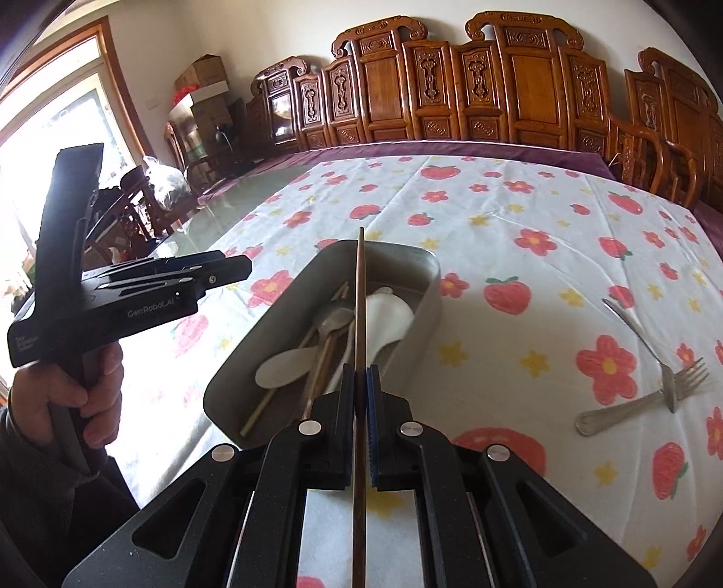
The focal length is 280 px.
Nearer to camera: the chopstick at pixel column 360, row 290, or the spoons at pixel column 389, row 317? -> I'd say the chopstick.
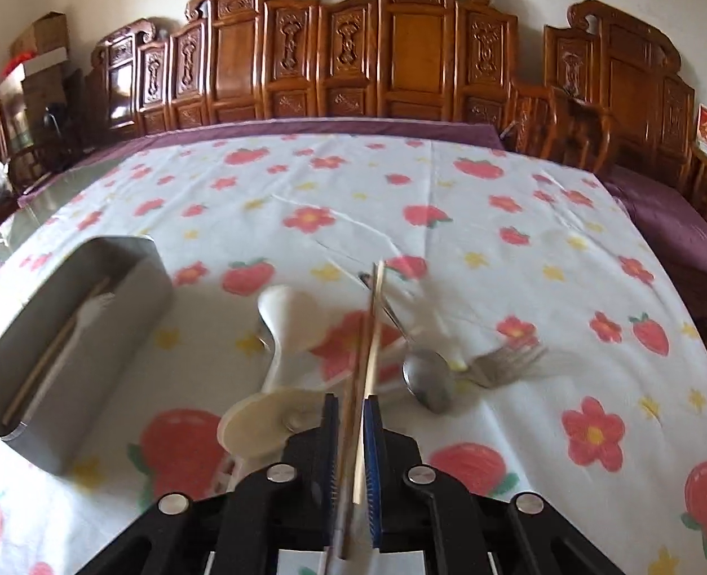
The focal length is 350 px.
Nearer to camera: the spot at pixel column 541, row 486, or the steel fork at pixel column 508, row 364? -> I'd say the spot at pixel column 541, row 486.
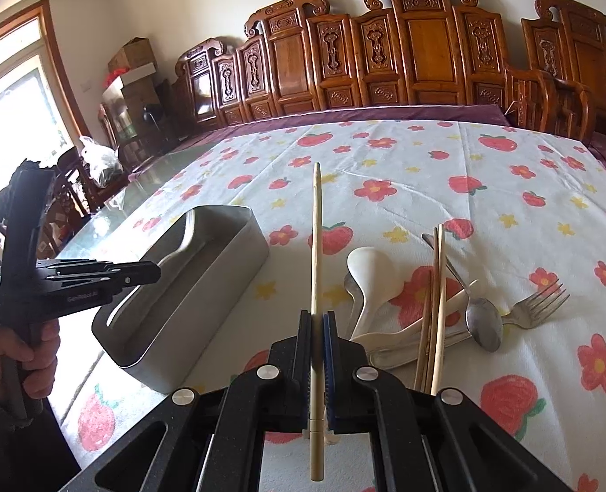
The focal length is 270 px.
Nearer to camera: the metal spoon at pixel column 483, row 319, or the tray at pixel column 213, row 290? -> I'd say the metal spoon.
